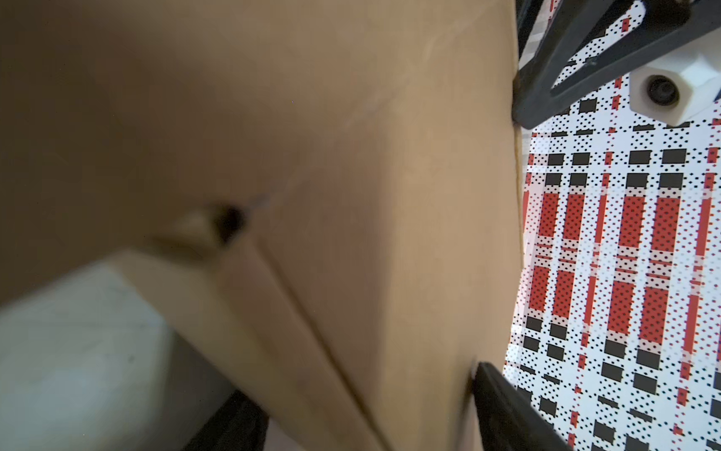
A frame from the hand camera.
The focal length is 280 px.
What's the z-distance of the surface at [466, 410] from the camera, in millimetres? Approx. 106 millimetres
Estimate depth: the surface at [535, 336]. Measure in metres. Approx. 0.453 metres
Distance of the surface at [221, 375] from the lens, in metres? Approx. 0.089 metres
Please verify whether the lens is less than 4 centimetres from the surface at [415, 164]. No
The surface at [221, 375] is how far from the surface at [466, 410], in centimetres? Approx. 8.8 centimetres
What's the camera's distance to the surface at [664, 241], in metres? Approx. 0.366 metres
